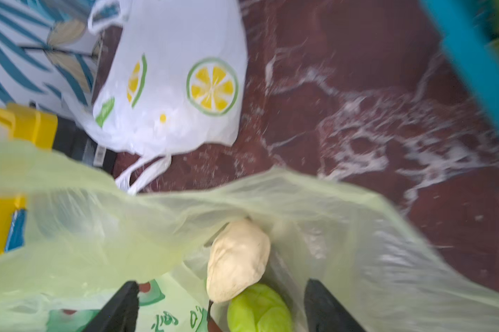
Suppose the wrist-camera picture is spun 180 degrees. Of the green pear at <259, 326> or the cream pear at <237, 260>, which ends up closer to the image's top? the green pear
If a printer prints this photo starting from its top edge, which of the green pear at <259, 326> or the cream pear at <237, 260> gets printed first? the cream pear
